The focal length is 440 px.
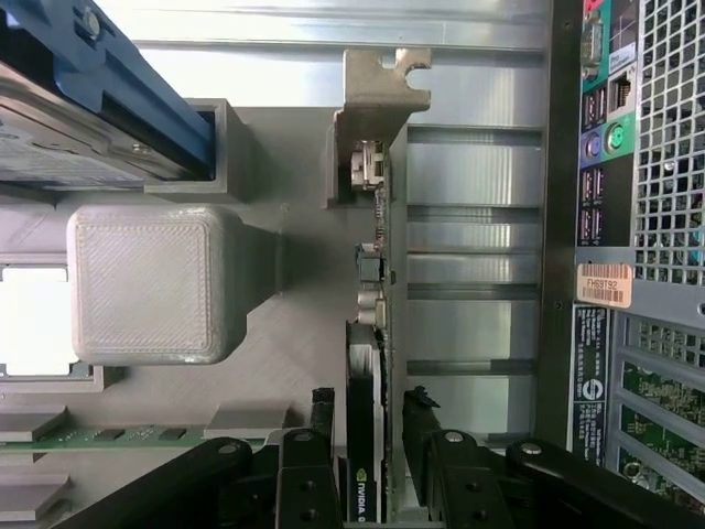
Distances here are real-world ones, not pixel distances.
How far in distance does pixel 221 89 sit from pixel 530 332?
20.0cm

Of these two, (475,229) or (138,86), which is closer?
(138,86)

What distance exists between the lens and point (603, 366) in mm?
209

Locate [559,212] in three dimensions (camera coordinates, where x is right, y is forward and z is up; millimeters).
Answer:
(99, 205, 27)

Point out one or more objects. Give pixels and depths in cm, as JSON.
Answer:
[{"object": "grey tray post", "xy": [154, 282], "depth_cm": 7.4}, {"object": "gpu", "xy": [370, 330], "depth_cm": 14.7}]

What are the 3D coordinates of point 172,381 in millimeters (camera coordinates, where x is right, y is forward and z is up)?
(-89, 215, -56)

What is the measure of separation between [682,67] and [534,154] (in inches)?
3.08

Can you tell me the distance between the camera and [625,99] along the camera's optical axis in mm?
173

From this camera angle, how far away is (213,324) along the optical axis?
7.5 cm

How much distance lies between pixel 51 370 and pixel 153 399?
0.047 m

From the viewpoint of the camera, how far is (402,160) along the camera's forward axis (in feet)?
0.703

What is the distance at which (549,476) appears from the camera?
0.090 meters

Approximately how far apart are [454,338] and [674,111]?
0.434 ft

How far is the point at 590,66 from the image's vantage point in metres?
0.193

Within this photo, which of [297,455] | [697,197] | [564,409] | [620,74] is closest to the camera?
[297,455]

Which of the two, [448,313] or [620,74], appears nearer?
[620,74]

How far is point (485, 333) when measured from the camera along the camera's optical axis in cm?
22.5

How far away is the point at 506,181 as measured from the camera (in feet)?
0.725
